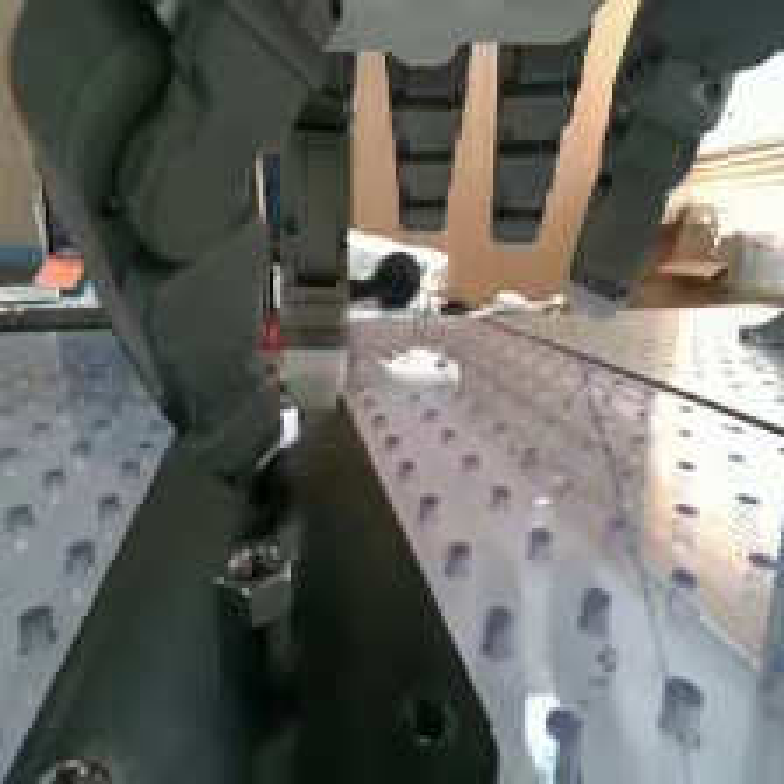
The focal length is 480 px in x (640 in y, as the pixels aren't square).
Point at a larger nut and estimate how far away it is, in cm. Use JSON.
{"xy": [257, 582], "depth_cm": 7.7}
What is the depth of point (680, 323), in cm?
48.5
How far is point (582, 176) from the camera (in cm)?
290.2
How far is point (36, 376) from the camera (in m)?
0.291
